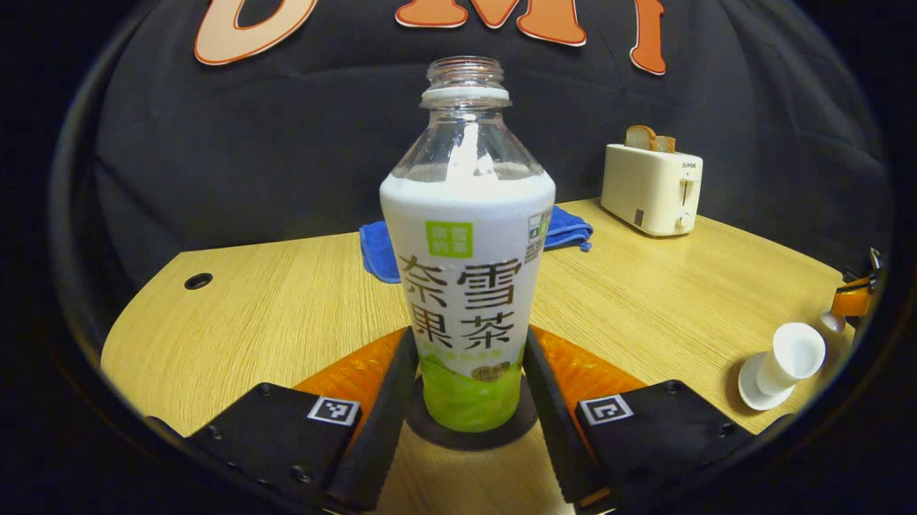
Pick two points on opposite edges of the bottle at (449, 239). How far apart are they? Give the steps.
True size ≈ 5.5 cm
Endpoints: (387, 229), (541, 256)
Size in pixels = √((541 - 387)² + (256 - 229)²) = 156 px
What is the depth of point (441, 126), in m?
0.09
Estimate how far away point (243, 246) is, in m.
0.42
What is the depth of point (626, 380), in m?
0.08
